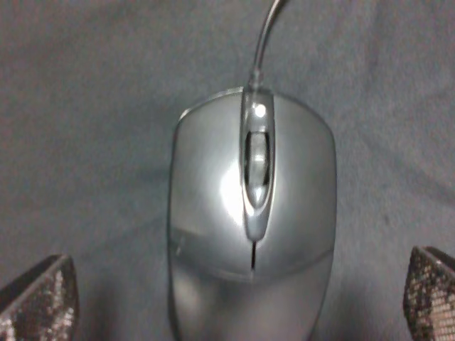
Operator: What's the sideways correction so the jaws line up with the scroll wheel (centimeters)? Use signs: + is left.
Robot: -0.8
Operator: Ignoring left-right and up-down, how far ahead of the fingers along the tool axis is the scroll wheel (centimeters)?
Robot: 3.0
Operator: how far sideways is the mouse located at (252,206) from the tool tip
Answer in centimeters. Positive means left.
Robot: -0.6
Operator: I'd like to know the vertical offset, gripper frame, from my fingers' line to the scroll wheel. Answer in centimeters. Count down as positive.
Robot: -2.0
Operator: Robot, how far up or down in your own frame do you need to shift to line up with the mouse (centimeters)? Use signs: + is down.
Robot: -1.0
